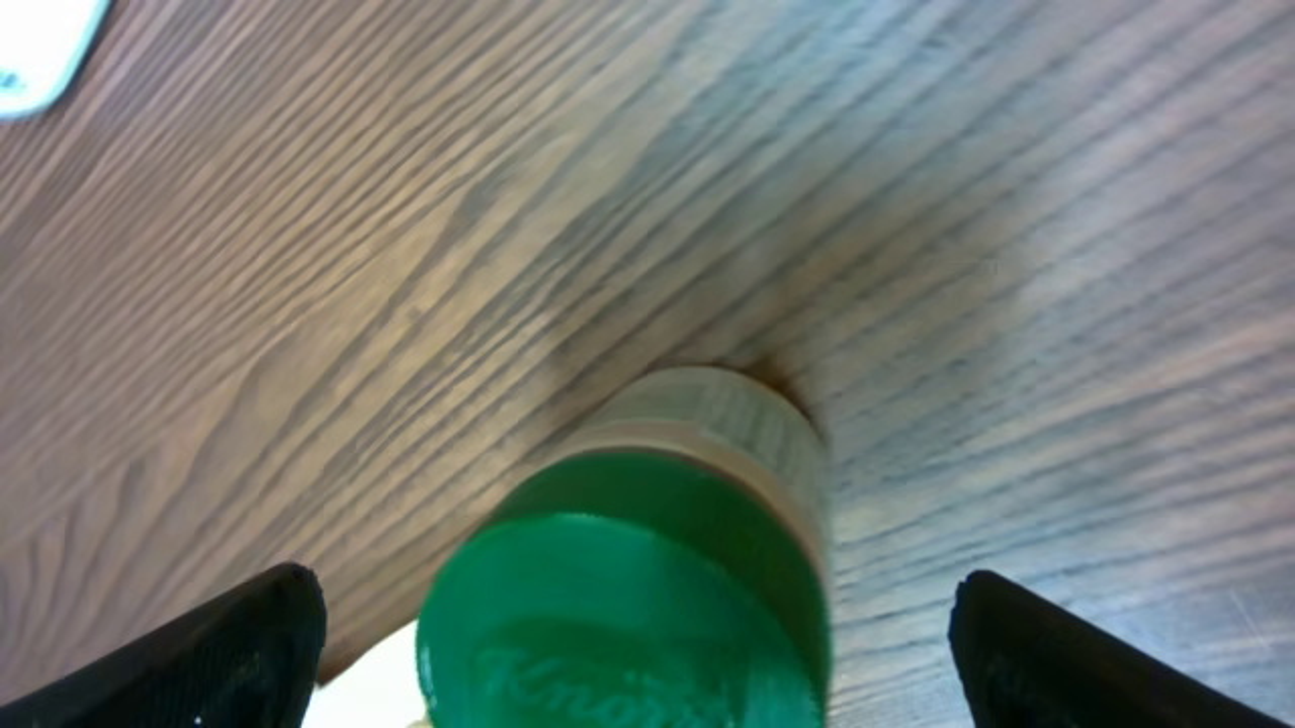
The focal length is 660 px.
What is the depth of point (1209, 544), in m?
0.145
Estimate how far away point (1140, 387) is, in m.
0.142
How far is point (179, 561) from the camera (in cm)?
24.7
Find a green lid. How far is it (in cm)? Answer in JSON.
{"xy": [628, 609], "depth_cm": 8.7}
